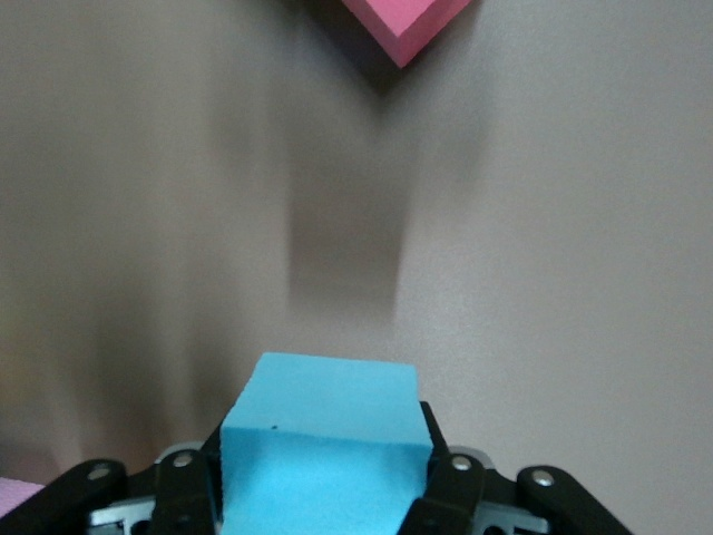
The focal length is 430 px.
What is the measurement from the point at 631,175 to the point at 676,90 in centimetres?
4.3

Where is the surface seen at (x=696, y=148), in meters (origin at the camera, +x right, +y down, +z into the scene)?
(0.170, -0.062, 0.217)

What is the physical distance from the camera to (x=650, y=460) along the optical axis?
266 millimetres

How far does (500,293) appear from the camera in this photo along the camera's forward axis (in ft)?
0.81

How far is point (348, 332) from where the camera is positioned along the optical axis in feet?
0.86

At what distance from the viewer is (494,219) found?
23.6 centimetres

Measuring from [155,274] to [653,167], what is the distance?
28.7 cm

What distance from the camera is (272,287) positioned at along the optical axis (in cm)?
26.1

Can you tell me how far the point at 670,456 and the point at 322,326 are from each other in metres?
0.23

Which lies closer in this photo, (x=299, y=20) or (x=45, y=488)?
(x=45, y=488)

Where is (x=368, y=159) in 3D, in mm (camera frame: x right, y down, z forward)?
(4, -61, 235)

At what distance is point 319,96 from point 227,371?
0.18 m

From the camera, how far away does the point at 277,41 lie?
8.79 inches

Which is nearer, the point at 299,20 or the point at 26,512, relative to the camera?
the point at 26,512

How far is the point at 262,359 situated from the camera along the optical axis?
0.546ft

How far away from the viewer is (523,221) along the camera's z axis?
235 millimetres

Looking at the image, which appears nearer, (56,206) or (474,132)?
(474,132)
